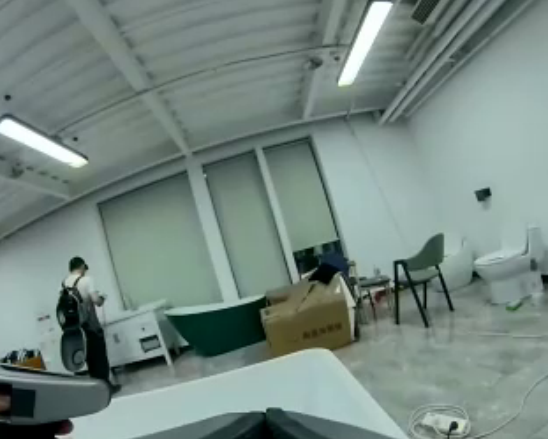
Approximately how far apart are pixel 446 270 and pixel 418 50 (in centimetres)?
253.8

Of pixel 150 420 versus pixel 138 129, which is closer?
pixel 150 420

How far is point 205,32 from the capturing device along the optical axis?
207.6 centimetres

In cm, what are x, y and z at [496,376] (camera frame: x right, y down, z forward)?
(119.3, 75.9, 100.6)

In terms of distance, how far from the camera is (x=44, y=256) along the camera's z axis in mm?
3370

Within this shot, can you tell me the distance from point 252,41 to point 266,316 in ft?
8.272

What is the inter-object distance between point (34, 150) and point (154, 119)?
140.7cm

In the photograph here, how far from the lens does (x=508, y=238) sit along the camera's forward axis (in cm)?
212.8

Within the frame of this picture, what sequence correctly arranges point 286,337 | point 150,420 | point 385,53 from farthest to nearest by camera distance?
point 385,53 → point 286,337 → point 150,420

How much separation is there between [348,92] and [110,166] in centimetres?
340.7

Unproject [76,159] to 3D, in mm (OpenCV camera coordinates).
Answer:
(-2002, -697, 2405)

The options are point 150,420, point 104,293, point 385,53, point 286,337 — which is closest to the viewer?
point 150,420

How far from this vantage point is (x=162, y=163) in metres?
3.731

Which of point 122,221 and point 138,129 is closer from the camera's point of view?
point 138,129

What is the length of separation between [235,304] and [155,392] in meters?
2.173

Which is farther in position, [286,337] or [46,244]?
[46,244]

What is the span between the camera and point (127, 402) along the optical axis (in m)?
0.688

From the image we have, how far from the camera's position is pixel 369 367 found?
158.0 centimetres

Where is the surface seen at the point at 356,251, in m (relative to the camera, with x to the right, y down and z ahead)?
(1.159, 0.419, 3.627)

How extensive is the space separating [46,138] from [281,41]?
7.510 feet

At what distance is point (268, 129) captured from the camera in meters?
3.683

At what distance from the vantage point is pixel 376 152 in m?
3.874

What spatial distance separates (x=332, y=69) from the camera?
2999 millimetres
